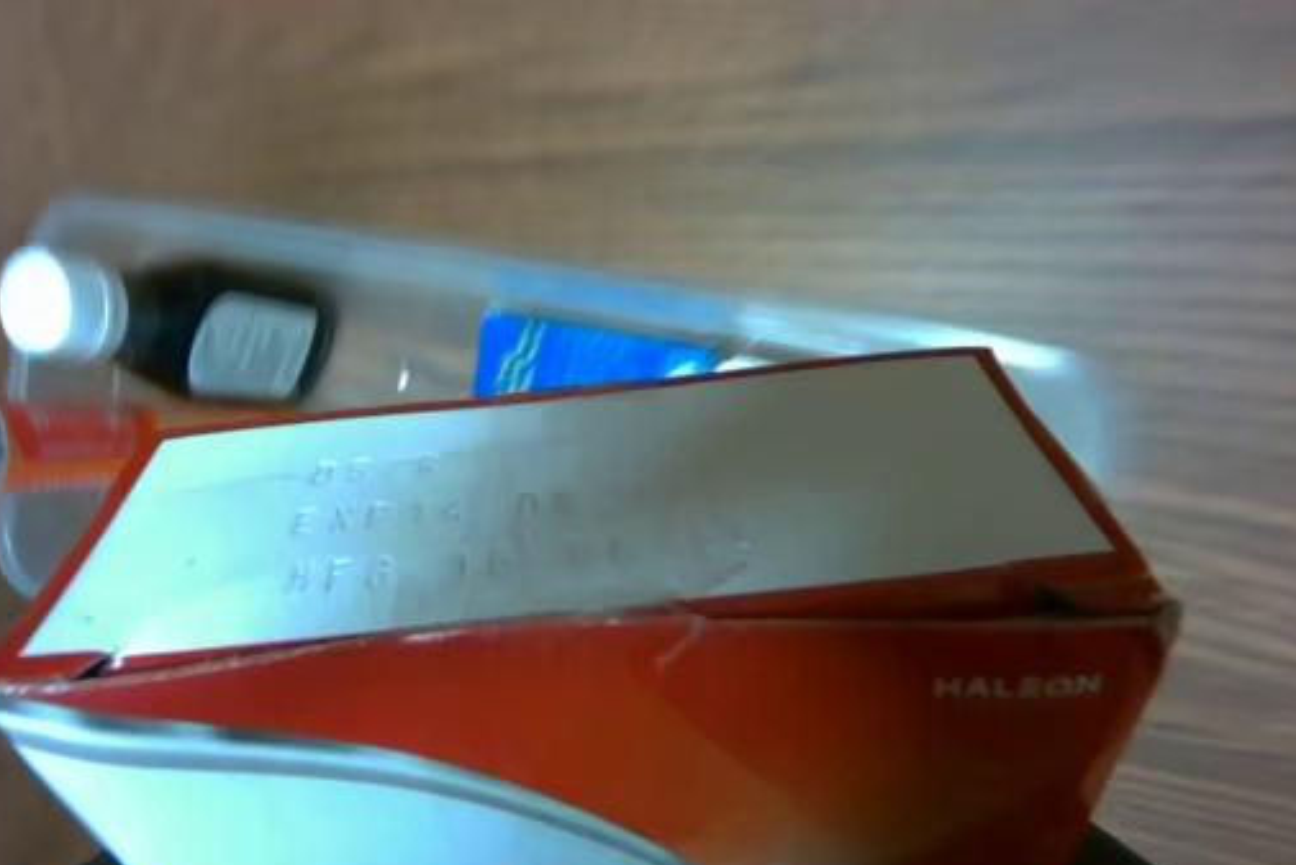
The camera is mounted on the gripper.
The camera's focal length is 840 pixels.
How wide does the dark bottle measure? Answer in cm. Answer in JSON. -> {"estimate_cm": 4.1}
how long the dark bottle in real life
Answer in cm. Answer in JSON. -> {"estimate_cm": 11.9}
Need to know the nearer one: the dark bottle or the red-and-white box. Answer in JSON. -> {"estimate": "red-and-white box"}
